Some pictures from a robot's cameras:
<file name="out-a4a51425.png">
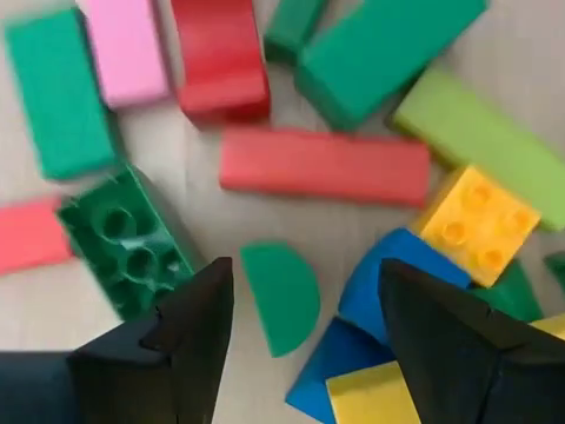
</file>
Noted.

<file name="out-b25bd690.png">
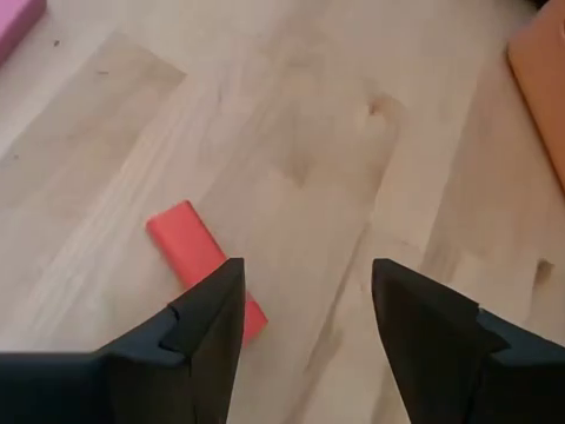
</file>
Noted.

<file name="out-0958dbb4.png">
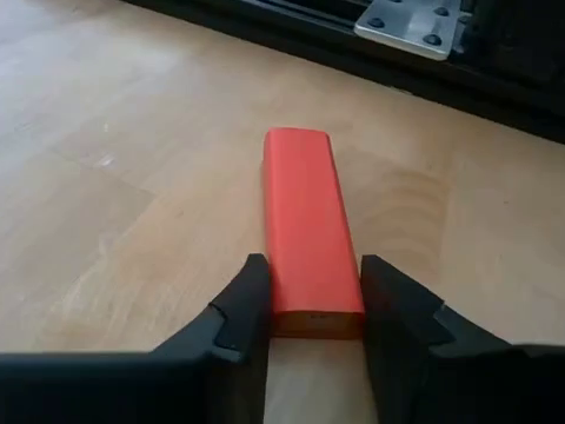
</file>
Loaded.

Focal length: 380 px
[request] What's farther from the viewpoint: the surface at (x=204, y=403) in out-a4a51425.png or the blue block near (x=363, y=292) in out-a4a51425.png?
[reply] the blue block near (x=363, y=292) in out-a4a51425.png
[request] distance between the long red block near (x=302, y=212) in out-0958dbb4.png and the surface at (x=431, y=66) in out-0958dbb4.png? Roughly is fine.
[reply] 112 mm
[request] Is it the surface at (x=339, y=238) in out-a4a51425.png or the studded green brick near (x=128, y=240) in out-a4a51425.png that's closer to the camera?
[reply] the studded green brick near (x=128, y=240) in out-a4a51425.png
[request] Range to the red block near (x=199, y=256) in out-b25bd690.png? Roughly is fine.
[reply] 190 mm
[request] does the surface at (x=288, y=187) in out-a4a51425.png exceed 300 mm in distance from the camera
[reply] no
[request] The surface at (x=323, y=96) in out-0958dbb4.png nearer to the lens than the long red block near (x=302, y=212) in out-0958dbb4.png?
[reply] no
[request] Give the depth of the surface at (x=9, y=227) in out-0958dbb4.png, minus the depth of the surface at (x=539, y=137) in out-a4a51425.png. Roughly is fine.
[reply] -53 mm
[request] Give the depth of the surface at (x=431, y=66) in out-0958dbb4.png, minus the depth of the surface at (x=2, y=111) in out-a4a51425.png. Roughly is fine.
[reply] 28 mm
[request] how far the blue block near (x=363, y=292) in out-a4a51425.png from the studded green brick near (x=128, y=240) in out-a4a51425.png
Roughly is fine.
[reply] 83 mm
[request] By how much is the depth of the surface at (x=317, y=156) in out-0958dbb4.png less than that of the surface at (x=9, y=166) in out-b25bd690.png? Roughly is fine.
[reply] 52 mm
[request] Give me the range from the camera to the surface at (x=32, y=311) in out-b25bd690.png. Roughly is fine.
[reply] 168 mm
